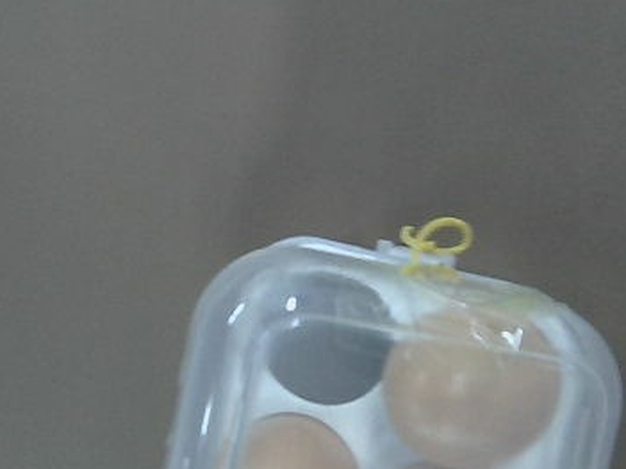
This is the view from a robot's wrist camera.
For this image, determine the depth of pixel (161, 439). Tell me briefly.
The depth is 29.7 cm.
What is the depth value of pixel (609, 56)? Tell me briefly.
Estimated at 24.6 cm.
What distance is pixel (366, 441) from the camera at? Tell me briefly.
24.5 cm, roughly.
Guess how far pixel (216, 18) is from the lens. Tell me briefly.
Maybe 29.1 cm.
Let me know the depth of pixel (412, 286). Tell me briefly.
Close to 23.8 cm.
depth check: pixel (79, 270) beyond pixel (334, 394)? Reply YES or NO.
YES
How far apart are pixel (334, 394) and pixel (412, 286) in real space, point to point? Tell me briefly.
Just about 4.2 cm.
